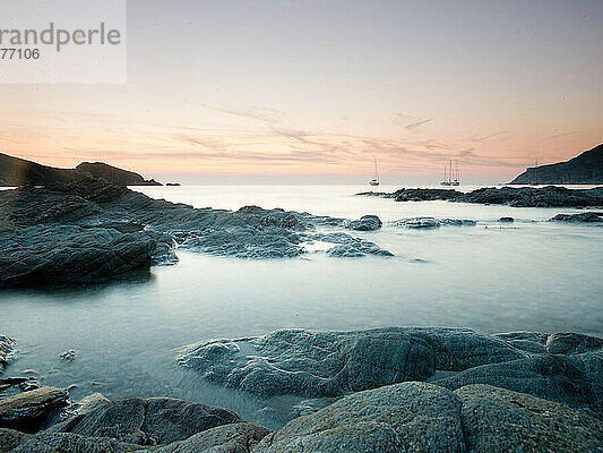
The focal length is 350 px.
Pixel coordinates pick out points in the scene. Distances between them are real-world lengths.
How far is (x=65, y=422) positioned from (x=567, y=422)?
6.17 metres

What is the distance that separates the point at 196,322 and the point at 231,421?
5.57 metres

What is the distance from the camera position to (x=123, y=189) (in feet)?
125

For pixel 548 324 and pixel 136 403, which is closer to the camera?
pixel 136 403

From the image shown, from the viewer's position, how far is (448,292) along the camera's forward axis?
13.3 metres

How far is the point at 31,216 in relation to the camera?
24197mm

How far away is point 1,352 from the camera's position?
752cm

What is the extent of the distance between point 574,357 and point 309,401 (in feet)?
14.9

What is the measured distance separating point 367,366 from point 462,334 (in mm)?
2293

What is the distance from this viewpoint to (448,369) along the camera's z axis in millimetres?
6577

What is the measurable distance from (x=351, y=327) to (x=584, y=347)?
5037 mm

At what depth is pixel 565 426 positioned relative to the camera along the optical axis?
10.1 ft

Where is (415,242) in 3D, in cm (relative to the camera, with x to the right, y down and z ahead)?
(820, 118, 2531)

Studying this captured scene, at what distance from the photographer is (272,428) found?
18.0ft

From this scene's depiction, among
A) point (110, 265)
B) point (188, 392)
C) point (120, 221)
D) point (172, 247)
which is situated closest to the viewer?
point (188, 392)

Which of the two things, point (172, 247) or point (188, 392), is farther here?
point (172, 247)

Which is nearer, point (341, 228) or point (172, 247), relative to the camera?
point (172, 247)

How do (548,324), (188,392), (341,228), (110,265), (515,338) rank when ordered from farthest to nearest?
(341,228) → (110,265) → (548,324) → (515,338) → (188,392)

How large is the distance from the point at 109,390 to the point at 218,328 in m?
3.53

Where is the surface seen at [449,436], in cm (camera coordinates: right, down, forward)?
(127, 180, 303)

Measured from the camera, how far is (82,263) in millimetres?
14061

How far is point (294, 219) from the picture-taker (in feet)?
105

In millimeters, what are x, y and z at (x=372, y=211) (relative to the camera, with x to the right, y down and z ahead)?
(11300, -2411, 55774)
